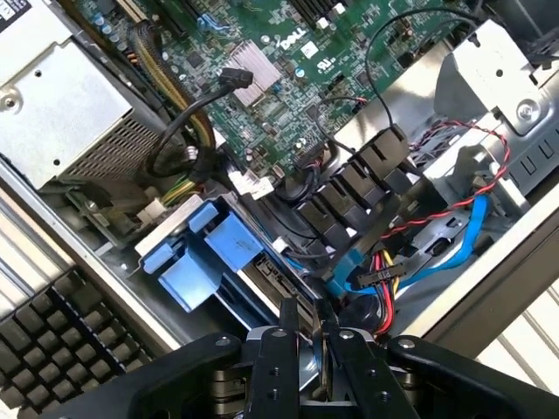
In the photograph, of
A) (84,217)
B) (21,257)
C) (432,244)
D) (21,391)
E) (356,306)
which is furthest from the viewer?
(21,257)

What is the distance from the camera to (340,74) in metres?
0.321

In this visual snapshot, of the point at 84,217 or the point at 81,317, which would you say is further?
the point at 81,317

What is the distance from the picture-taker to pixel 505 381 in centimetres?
8.2

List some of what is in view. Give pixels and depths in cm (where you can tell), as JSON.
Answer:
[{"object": "blue rail", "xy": [205, 257], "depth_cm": 21.1}, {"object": "disk", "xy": [266, 278], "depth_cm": 19.8}, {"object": "blue cable", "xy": [469, 238]}]

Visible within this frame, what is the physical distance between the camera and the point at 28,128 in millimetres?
166

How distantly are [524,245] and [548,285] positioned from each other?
2.9cm

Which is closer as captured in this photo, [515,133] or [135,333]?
[515,133]

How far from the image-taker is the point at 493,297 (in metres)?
0.191

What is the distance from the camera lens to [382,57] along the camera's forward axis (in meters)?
0.332

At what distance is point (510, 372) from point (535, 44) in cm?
35.0

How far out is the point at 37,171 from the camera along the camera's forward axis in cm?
16.7

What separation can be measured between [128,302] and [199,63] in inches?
9.03

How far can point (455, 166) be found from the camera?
0.234m

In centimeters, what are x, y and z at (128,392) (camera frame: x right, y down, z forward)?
(-3.4, 4.1, 7.7)

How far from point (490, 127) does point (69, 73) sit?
0.282 metres

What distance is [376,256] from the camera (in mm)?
167

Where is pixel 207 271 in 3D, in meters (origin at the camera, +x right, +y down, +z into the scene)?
(-0.041, 0.033, 0.196)
